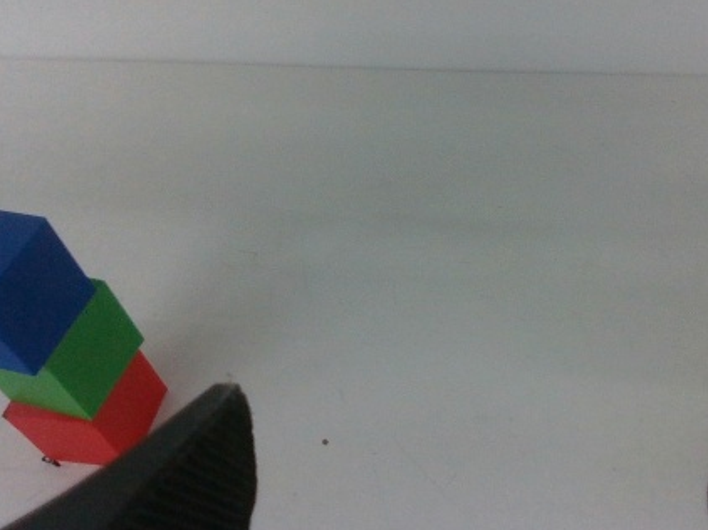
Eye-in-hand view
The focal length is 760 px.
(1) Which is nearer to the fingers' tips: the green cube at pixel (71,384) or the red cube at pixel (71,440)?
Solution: The green cube.
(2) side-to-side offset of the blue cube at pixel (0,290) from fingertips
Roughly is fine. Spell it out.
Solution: Nineteen centimetres to the left.
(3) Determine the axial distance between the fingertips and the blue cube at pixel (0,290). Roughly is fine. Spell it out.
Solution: Eighteen centimetres.
